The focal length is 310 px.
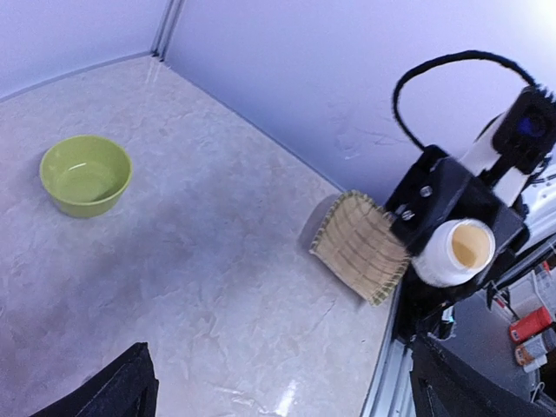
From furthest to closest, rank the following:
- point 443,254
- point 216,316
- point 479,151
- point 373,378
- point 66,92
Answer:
1. point 66,92
2. point 373,378
3. point 216,316
4. point 479,151
5. point 443,254

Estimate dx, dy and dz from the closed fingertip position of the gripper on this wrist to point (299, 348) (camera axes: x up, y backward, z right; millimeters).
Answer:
(-116, -245, 23)

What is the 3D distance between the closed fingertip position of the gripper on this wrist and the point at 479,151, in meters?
0.189

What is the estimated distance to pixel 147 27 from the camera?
0.583 m

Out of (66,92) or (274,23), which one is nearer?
(66,92)

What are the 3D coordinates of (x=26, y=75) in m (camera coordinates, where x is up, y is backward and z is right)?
(0.241, -0.383, -0.455)

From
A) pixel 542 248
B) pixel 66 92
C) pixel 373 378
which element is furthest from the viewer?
pixel 542 248

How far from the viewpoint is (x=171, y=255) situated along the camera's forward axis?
1.128ft

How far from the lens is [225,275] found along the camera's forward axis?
0.362m

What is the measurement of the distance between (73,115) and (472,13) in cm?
69.8

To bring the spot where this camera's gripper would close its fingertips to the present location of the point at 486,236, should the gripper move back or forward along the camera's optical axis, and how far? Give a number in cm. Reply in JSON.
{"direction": "forward", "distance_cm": 2.2}

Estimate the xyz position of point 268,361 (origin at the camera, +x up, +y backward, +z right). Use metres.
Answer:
(-0.170, -0.313, -0.011)

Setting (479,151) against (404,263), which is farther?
(404,263)

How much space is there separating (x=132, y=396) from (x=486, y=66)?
0.636 metres

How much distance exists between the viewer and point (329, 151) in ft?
2.152

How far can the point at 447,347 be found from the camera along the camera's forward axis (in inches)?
17.55

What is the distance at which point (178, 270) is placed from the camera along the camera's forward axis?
1.104 feet

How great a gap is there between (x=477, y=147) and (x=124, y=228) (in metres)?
0.364

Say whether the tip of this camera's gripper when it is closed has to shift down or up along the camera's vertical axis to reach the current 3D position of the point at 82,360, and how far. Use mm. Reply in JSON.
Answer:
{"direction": "down", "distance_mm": 92}

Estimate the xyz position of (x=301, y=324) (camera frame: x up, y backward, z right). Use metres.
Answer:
(-0.144, -0.365, 0.029)

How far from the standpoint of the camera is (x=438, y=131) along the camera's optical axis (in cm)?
53.2

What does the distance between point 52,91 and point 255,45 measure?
0.419 meters

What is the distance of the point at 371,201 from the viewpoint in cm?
56.0

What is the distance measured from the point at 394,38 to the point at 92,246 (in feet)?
1.904

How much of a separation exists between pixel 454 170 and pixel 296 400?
282 millimetres

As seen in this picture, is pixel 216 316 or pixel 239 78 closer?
pixel 216 316

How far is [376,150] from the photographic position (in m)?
0.609
